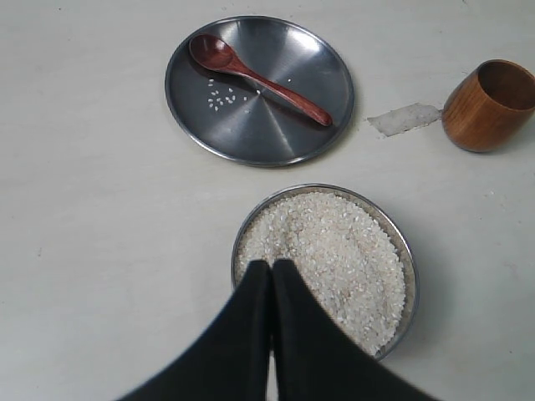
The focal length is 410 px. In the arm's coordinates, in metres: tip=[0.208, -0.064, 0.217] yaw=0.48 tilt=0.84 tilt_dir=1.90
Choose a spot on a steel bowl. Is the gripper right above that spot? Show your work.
Steel bowl: at (370, 208)
Where the gripper would land: (219, 354)
Offset right in the image: about 0.113 m
Offset up in the image: about 0.106 m
Image right, in the arm's axes = (cos(yaw), sin(yaw)) = (cos(0.48), sin(0.48)) = (0.887, 0.462)
Image up, in the arm's axes = (-sin(yaw), cos(yaw)) = (-0.462, 0.887)
Move = offset right * image right + offset up * image up = 0.113 * (0.887, 0.462) + 0.106 * (-0.462, 0.887) = (0.051, 0.146) m
Target = tip + move = (0.208, -0.064) + (0.051, 0.146) = (0.259, 0.082) m
Length of the move = sqrt(0.051^2 + 0.146^2) = 0.155 m
Lined up (within 0.02 m)? 0.155 >= 0.02, so no
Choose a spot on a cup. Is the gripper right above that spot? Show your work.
Cup: at (487, 109)
Where the gripper would land: (219, 354)
Offset right in the image: about 0.241 m
Offset up in the image: about 0.217 m
Image right, in the arm's axes = (cos(yaw), sin(yaw)) = (cos(0.48), sin(0.48)) = (0.887, 0.462)
Image up, in the arm's axes = (-sin(yaw), cos(yaw)) = (-0.462, 0.887)
Move = offset right * image right + offset up * image up = 0.241 * (0.887, 0.462) + 0.217 * (-0.462, 0.887) = (0.114, 0.304) m
Target = tip + move = (0.208, -0.064) + (0.114, 0.304) = (0.322, 0.240) m
Length of the move = sqrt(0.114^2 + 0.304^2) = 0.325 m
Lined up (within 0.02 m)? 0.325 >= 0.02, so no
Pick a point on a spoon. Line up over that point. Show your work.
Spoon: at (211, 52)
Where the gripper would land: (219, 354)
Offset right in the image: about -0.026 m
Offset up in the image: about 0.307 m
Image right, in the arm's axes = (cos(yaw), sin(yaw)) = (cos(0.48), sin(0.48)) = (0.887, 0.462)
Image up, in the arm's axes = (-sin(yaw), cos(yaw)) = (-0.462, 0.887)
Move = offset right * image right + offset up * image up = -0.026 * (0.887, 0.462) + 0.307 * (-0.462, 0.887) = (-0.165, 0.260) m
Target = tip + move = (0.208, -0.064) + (-0.165, 0.260) = (0.043, 0.196) m
Length of the move = sqrt((-0.165)^2 + 0.260^2) = 0.308 m
Lined up to begin with (within 0.02 m)? 0.308 >= 0.02, so no
